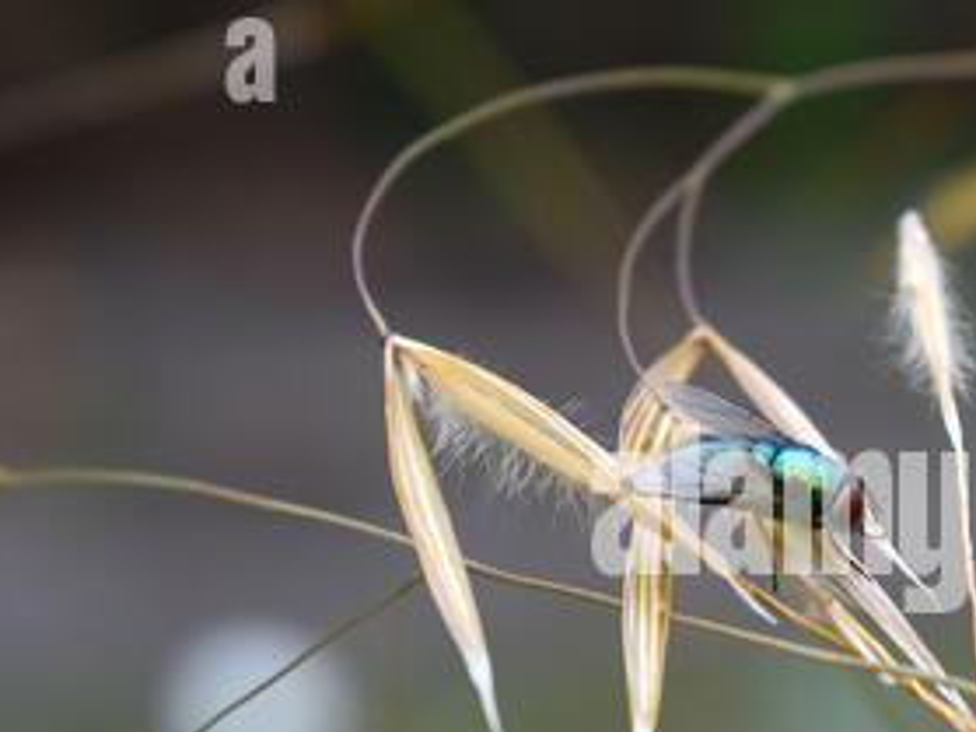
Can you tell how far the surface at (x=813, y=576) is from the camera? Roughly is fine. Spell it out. One hundred thirty-five millimetres
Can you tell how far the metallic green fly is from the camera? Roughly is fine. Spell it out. One hundred forty-one millimetres
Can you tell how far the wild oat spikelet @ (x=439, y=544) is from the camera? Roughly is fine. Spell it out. One hundred thirty-five millimetres
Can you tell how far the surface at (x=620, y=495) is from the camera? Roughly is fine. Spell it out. One hundred thirty-three millimetres
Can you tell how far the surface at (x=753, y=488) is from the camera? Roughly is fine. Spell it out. One hundred forty-one millimetres
